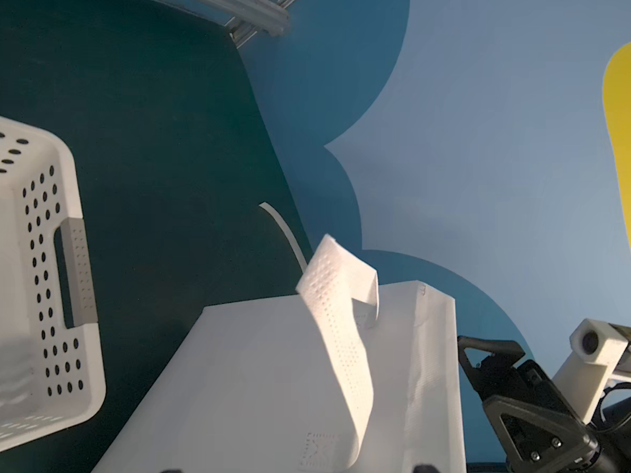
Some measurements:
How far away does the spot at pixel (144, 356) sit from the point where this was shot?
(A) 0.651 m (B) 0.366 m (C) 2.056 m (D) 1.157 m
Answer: B
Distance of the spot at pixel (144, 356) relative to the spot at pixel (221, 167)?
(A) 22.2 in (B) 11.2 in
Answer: B
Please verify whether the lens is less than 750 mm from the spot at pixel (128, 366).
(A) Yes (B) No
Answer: A
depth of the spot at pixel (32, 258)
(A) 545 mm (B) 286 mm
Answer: B
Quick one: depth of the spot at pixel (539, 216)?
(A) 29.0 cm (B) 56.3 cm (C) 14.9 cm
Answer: B
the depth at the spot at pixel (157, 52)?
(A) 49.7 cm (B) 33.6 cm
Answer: A
